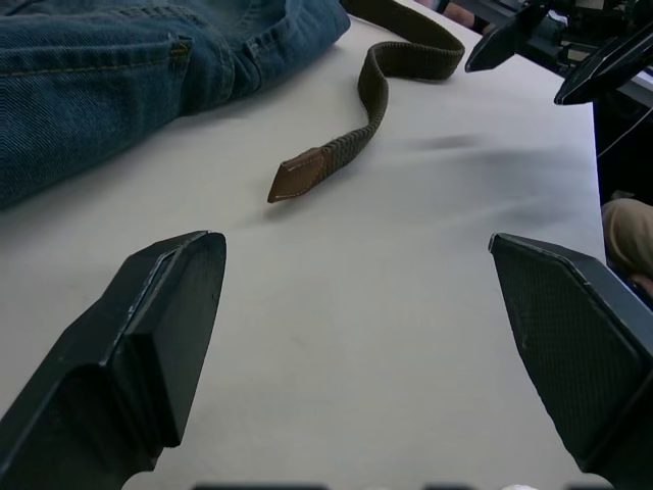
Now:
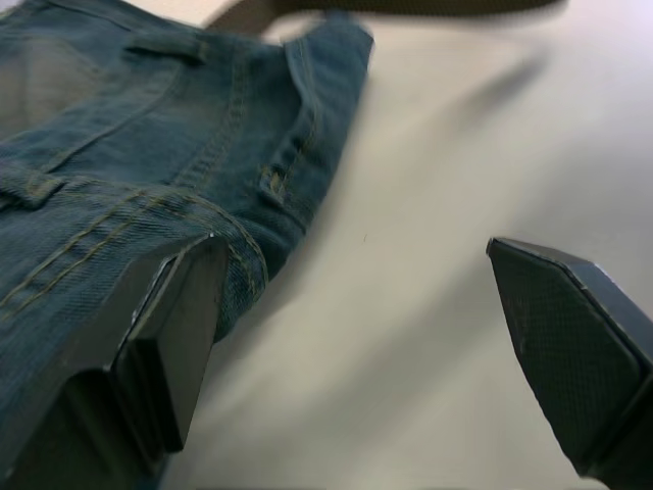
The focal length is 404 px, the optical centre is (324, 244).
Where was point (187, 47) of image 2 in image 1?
out of view
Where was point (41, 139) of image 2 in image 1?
out of view
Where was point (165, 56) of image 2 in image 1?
out of view
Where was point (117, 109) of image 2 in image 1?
out of view
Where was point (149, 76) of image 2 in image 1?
out of view
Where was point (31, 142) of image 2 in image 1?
out of view
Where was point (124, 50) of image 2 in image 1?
out of view
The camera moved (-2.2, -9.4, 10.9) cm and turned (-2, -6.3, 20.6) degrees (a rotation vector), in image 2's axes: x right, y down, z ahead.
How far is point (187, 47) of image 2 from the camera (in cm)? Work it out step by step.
In image 1: out of view, so can't triangulate
Depth by eye ≈ 23.7 cm
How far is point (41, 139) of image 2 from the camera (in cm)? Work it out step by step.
In image 1: out of view, so can't triangulate
Depth by eye ≈ 18.8 cm
